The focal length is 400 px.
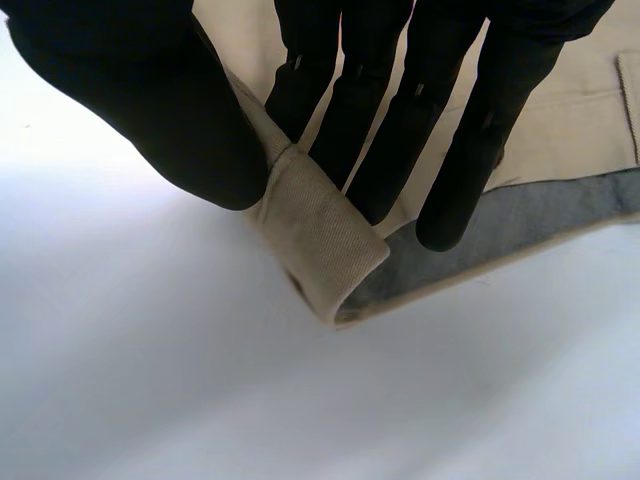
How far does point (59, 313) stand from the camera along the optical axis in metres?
0.194

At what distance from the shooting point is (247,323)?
0.671 feet

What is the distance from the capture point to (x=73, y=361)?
0.194m

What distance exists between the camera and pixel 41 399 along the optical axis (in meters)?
0.192

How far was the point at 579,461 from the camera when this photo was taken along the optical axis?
0.746 feet

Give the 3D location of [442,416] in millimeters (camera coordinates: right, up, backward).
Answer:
(70, -100, -218)

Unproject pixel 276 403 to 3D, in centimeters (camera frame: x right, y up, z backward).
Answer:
(-2.1, -8.7, -20.5)

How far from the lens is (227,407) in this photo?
202mm

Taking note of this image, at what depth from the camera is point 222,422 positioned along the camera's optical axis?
0.201m

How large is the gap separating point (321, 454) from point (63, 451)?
12.8cm

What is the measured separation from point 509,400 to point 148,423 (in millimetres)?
197

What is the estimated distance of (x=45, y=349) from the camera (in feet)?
0.632

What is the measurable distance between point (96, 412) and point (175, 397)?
3.9 centimetres

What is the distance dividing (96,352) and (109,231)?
0.061m

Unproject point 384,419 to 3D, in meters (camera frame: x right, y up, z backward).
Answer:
(0.037, -0.099, -0.213)

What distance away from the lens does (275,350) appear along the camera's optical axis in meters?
0.206

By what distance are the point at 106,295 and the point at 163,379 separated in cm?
5.1

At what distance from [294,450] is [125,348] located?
102 millimetres
